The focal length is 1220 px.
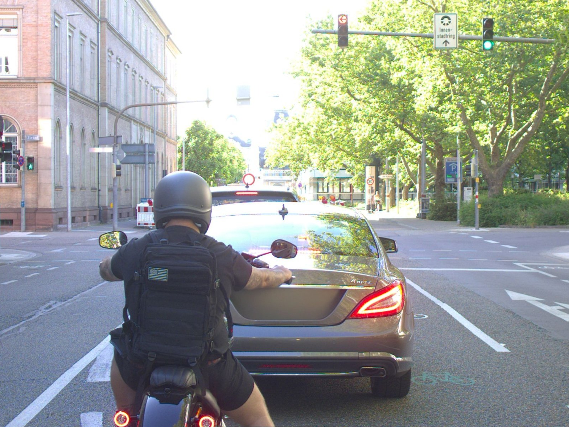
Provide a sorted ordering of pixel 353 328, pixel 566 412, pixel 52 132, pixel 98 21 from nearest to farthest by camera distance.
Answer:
pixel 353 328, pixel 566 412, pixel 52 132, pixel 98 21

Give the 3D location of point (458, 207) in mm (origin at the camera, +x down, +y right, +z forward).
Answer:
(-364, 10221, 71531)

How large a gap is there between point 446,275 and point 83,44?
34.3 metres

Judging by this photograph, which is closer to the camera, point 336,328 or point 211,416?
point 211,416

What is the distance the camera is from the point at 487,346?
12.3 m

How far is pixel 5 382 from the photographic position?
10.1 meters

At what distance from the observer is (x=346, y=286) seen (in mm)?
8018

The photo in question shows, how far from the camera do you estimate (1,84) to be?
48302mm

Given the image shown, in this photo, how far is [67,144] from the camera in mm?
50614

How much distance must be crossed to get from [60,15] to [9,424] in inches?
1641

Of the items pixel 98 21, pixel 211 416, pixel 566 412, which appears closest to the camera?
pixel 211 416

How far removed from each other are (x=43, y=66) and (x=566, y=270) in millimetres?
28702

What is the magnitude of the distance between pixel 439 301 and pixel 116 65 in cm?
4574

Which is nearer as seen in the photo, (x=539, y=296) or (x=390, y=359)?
(x=390, y=359)

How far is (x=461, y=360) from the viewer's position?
11.2 meters

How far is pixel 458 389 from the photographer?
952cm

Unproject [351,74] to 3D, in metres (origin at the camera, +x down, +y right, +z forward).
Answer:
(-8.60, 4.15, 75.74)

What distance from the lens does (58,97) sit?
48.3 meters

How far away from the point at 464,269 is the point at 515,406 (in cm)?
1614

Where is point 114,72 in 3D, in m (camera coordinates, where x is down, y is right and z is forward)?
(-6.99, -8.45, 60.74)

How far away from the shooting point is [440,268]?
25.1 metres

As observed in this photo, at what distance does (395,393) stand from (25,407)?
2681 millimetres

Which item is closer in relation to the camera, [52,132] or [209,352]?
[209,352]
